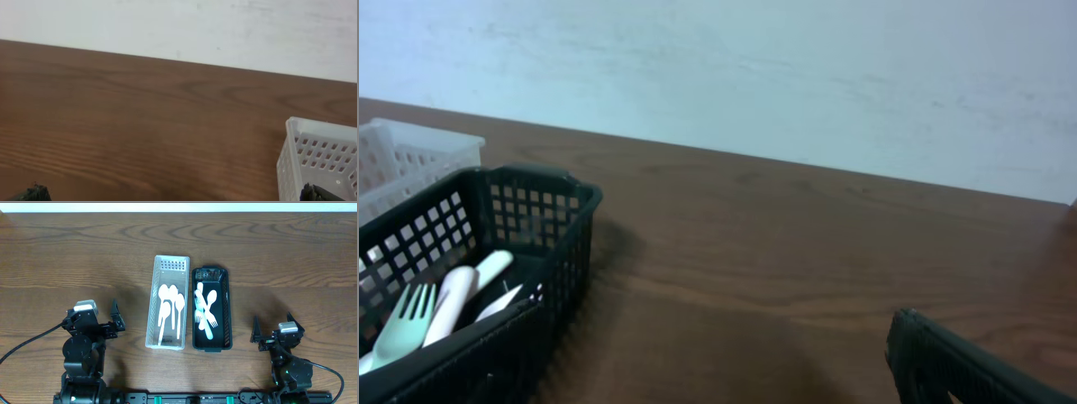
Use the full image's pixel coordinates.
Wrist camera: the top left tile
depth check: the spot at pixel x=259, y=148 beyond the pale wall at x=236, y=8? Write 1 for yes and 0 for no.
0
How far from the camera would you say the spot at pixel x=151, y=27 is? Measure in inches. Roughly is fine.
Somewhere near 23 in.
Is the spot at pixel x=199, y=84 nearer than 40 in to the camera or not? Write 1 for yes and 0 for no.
1
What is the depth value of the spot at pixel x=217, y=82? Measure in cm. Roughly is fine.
58 cm or so.
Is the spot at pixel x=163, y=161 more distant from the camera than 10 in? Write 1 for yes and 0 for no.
1
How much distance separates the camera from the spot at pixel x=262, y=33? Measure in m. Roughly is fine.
0.57 m.
